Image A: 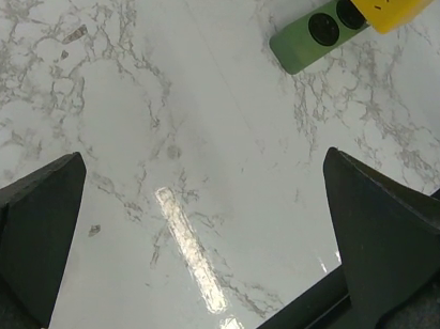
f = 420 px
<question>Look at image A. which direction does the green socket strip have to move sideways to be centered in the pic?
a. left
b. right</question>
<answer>a. left</answer>
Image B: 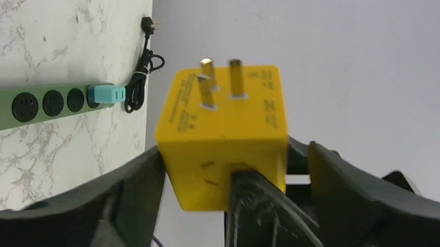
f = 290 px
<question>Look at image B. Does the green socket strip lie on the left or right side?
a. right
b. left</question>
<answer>b. left</answer>
